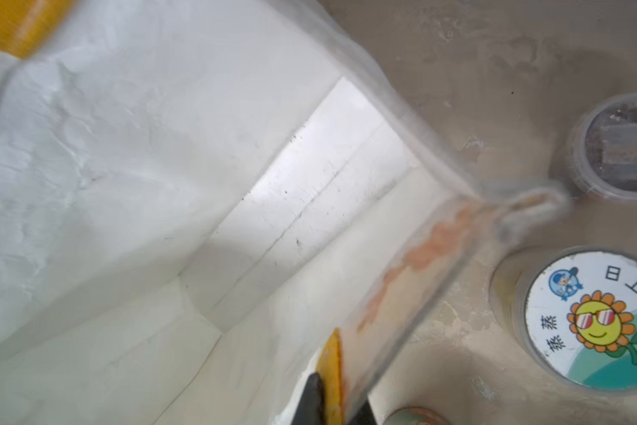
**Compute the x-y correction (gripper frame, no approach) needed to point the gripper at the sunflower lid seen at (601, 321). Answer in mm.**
right by 159 mm; down by 32 mm

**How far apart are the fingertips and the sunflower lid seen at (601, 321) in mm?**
~176 mm

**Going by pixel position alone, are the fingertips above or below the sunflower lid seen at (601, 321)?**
below

